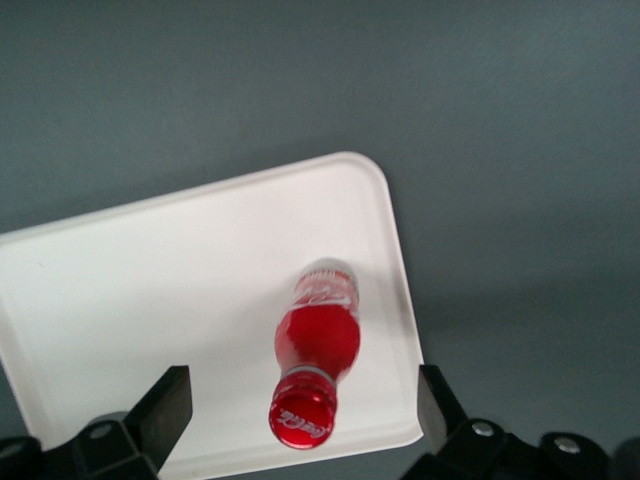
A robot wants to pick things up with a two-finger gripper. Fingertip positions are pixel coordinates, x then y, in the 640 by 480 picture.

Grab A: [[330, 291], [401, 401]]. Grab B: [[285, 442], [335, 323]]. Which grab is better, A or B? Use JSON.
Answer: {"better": "B", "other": "misses"}

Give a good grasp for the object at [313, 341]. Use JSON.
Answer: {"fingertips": [[276, 326], [352, 431]]}

